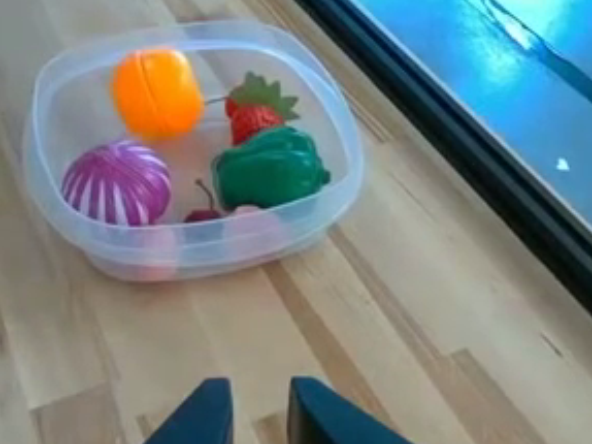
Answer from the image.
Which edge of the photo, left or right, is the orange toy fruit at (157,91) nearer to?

Left

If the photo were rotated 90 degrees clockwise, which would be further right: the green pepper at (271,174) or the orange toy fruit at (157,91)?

The orange toy fruit

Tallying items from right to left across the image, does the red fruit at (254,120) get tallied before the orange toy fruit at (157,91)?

Yes

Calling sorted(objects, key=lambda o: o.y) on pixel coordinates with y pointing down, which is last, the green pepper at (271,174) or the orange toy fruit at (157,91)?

The green pepper

